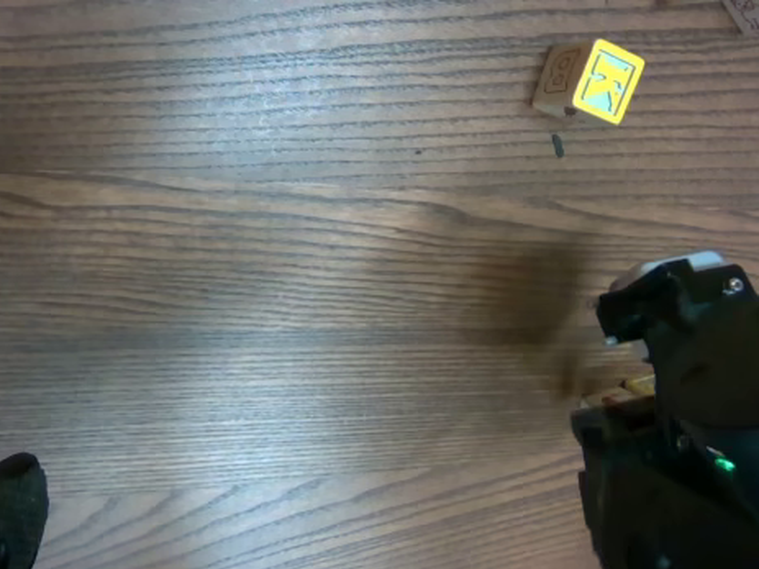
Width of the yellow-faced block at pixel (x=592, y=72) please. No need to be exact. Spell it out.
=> Four centimetres
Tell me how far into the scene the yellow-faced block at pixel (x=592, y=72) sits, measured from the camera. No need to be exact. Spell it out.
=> Twenty-three centimetres
